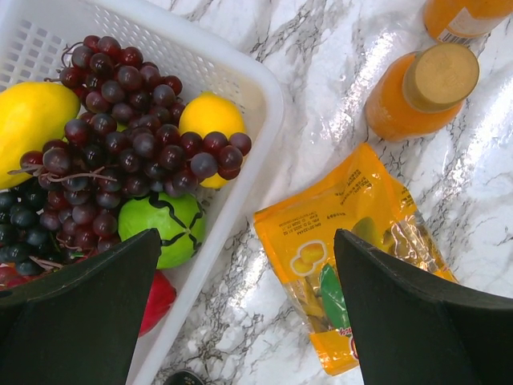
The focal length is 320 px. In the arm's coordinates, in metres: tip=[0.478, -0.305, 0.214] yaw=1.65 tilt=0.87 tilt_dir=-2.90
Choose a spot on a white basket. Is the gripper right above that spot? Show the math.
White basket: pixel (36, 27)
Going straight down, the gripper lands at: (279, 215)
Error right in the picture ≈ -0.217 m
Error up in the picture ≈ 0.172 m
Picture right, in the arm's axes = (cos(yaw), sin(yaw)) = (cos(1.65), sin(1.65)) = (-0.079, 0.997)
Picture up, in the arm's axes = (-sin(yaw), cos(yaw)) = (-0.997, -0.079)
Move = error right × picture right + error up × picture up = -0.217 × (-0.079, 0.997) + 0.172 × (-0.997, -0.079) = (-0.154, -0.230) m
Target = tip + move = (0.478, -0.305) + (-0.154, -0.230) = (0.324, -0.535) m
Length of the move = √((-0.154)² + (-0.230)²) = 0.277 m
Lined up (within 0.02 m)? 0.277 ≥ 0.02, so no
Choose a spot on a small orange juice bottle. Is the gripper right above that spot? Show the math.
Small orange juice bottle: pixel (422, 90)
Going straight down, the gripper lands at: (279, 215)
Error right in the picture ≈ 0.099 m
Error up in the picture ≈ 0.083 m
Picture right, in the arm's axes = (cos(yaw), sin(yaw)) = (cos(1.65), sin(1.65)) = (-0.079, 0.997)
Picture up, in the arm's axes = (-sin(yaw), cos(yaw)) = (-0.997, -0.079)
Move = error right × picture right + error up × picture up = 0.099 × (-0.079, 0.997) + 0.083 × (-0.997, -0.079) = (-0.091, 0.092) m
Target = tip + move = (0.478, -0.305) + (-0.091, 0.092) = (0.387, -0.213) m
Length of the move = √((-0.091)² + 0.092²) = 0.129 m
Lined up (within 0.02 m)? 0.129 ≥ 0.02, so no
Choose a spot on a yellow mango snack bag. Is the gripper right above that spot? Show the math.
Yellow mango snack bag: pixel (358, 198)
Going straight down, the gripper lands at: (279, 215)
Error right in the picture ≈ 0.066 m
Error up in the picture ≈ 0.015 m
Picture right, in the arm's axes = (cos(yaw), sin(yaw)) = (cos(1.65), sin(1.65)) = (-0.079, 0.997)
Picture up, in the arm's axes = (-sin(yaw), cos(yaw)) = (-0.997, -0.079)
Move = error right × picture right + error up × picture up = 0.066 × (-0.079, 0.997) + 0.015 × (-0.997, -0.079) = (-0.020, 0.065) m
Target = tip + move = (0.478, -0.305) + (-0.020, 0.065) = (0.458, -0.240) m
Length of the move = √((-0.020)² + 0.065²) = 0.068 m
Lined up (within 0.02 m)? 0.068 ≥ 0.02, so no
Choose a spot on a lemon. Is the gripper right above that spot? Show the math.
Lemon: pixel (211, 112)
Going straight down, the gripper lands at: (279, 215)
Error right in the picture ≈ -0.057 m
Error up in the picture ≈ 0.090 m
Picture right, in the arm's axes = (cos(yaw), sin(yaw)) = (cos(1.65), sin(1.65)) = (-0.079, 0.997)
Picture up, in the arm's axes = (-sin(yaw), cos(yaw)) = (-0.997, -0.079)
Move = error right × picture right + error up × picture up = -0.057 × (-0.079, 0.997) + 0.090 × (-0.997, -0.079) = (-0.085, -0.064) m
Target = tip + move = (0.478, -0.305) + (-0.085, -0.064) = (0.393, -0.369) m
Length of the move = √((-0.085)² + (-0.064)²) = 0.106 m
Lined up (within 0.02 m)? 0.106 ≥ 0.02, so no
